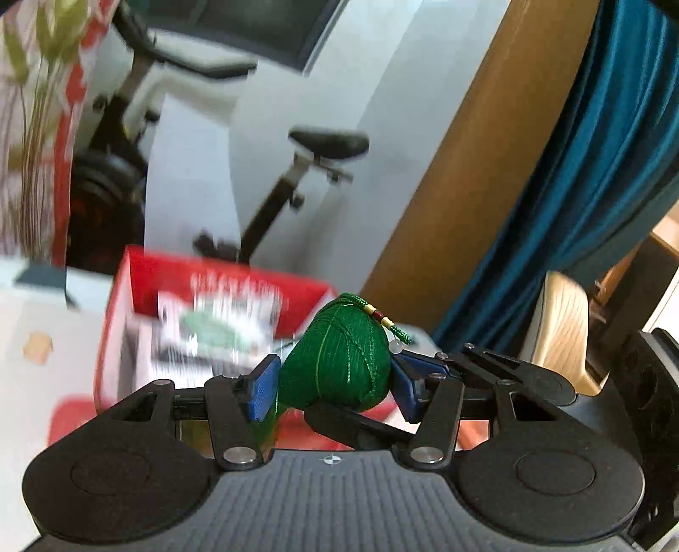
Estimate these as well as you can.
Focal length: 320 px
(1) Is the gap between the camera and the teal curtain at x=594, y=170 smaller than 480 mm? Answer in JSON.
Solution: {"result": false}
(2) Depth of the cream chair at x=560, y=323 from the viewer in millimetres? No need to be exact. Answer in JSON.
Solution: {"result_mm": 632}
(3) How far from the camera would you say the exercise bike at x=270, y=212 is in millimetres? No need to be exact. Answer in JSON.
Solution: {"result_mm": 975}
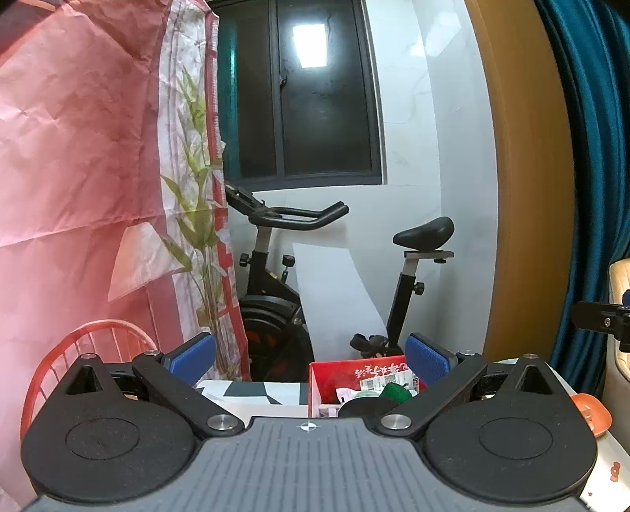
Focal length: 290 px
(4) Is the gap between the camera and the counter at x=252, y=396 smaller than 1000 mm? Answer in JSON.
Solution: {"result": true}
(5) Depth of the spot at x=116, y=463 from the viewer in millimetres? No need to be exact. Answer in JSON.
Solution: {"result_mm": 39}
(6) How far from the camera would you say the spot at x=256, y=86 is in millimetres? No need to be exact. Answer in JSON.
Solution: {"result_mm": 1422}
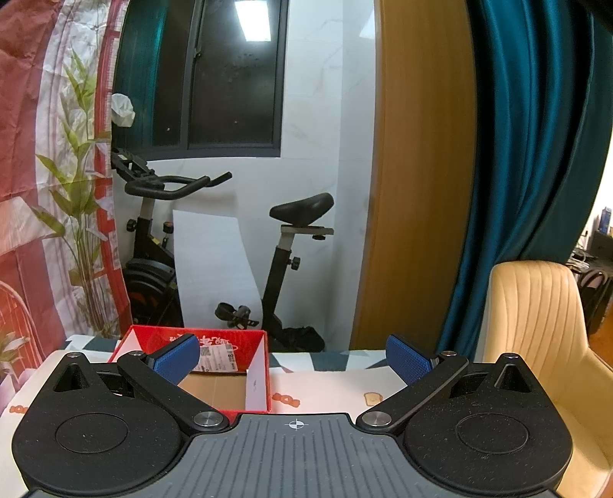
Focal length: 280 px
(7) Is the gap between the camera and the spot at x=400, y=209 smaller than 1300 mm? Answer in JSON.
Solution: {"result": true}
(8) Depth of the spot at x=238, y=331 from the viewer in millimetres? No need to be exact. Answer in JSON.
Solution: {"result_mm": 593}
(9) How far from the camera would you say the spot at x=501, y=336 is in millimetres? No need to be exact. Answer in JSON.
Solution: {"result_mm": 458}
